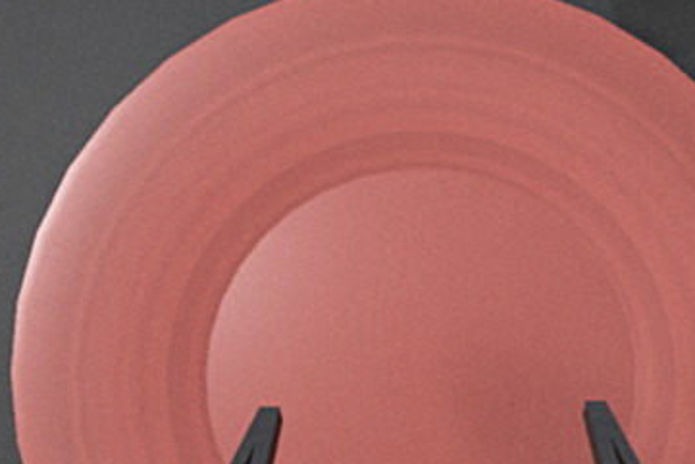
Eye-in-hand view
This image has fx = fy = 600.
The plate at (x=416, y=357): nearer than 7.5 cm to the end effector's fingertips?
Answer:
yes
The point at (x=272, y=303) sits on which side of the fingers, left or right?
Answer:
left
How far ahead of the fingertips, along the approach axis, is the point at (x=272, y=303), in cm?
Answer:
5.7
